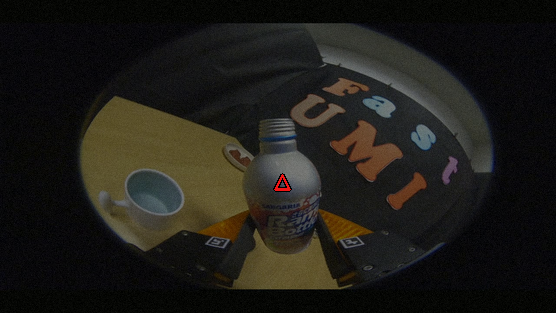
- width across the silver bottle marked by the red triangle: 0.06 metres
